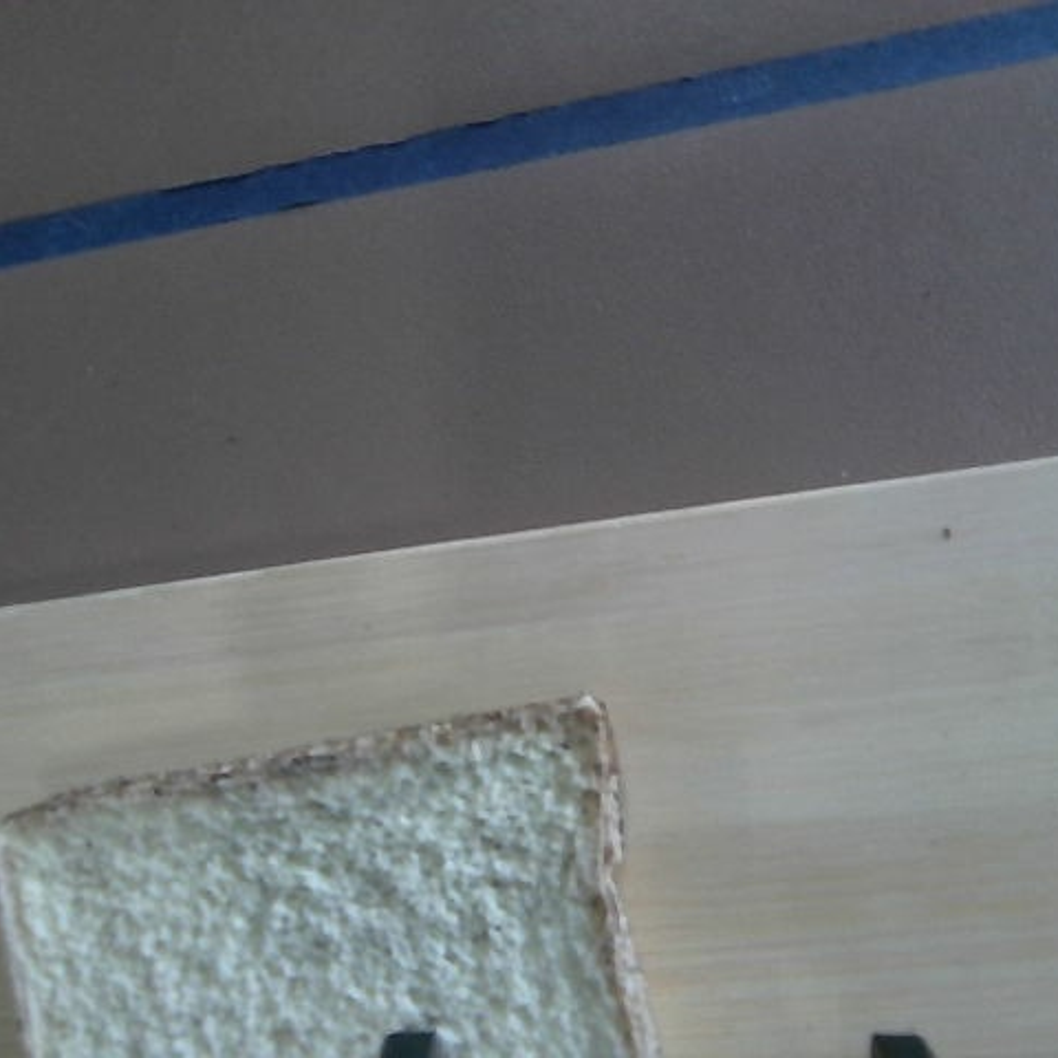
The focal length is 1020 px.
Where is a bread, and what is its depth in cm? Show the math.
Location: (316, 902)
Edges: (6, 958), (616, 876)
Size in pixels = √((616 − 6)² + (958 − 876)²) = 615 px
True size ≈ 11.2 cm
Distance from the camera = focal length × true size ÷ size in pixels = 1020 × 11.2 ÷ 615 = 18.6 cm
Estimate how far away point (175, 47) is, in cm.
21.7
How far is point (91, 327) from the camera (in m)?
0.215
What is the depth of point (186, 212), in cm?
21.3
